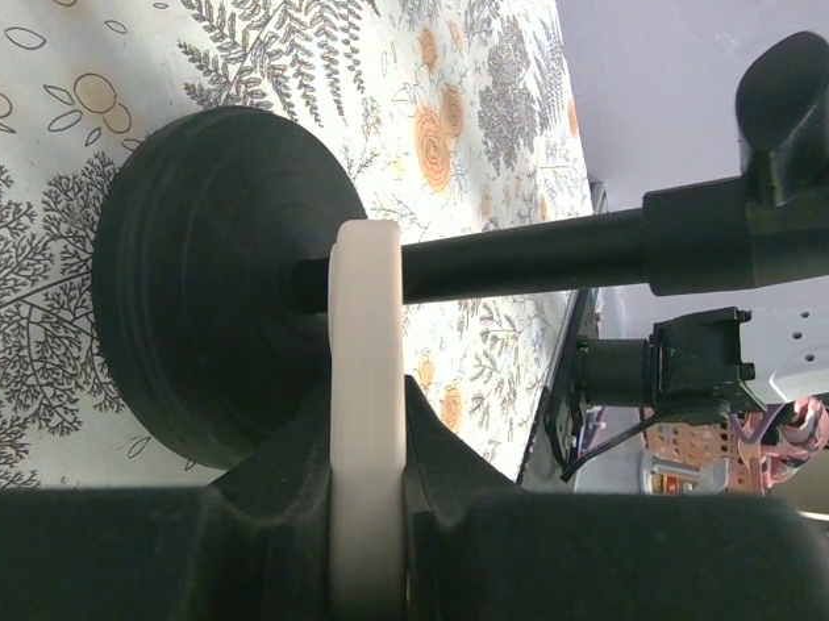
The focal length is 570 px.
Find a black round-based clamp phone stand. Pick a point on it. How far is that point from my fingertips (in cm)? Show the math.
Where the fingertips would meet: pixel (370, 382), depth ≈ 14.9 cm
Black round-based clamp phone stand: pixel (230, 200), depth ≈ 14.7 cm
Forward = object depth - fingertip depth = 14.7 - 14.9 = -0.2 cm
Right of the fingertips ≈ -3.6 cm
Down from the fingertips ≈ -4.7 cm
Total distance = sqrt(forward^2 + right^2 + down^2) = sqrt((-0.2)^2 + (-3.6)^2 + (-4.7)^2) = 5.9 cm
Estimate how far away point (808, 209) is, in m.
0.095
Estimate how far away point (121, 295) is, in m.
0.133
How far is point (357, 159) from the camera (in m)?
0.242
